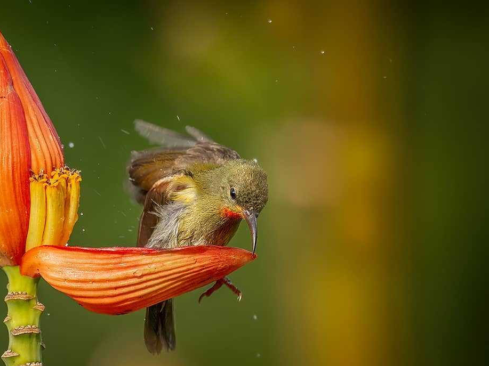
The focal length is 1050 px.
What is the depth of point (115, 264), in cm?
41.4
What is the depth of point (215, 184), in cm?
61.7
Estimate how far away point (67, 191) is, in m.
0.43
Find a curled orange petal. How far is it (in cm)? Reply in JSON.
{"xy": [129, 272], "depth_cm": 41.4}
